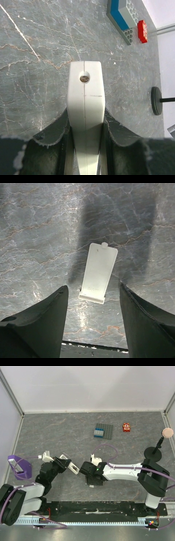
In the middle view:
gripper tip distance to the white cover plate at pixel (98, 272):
17 mm
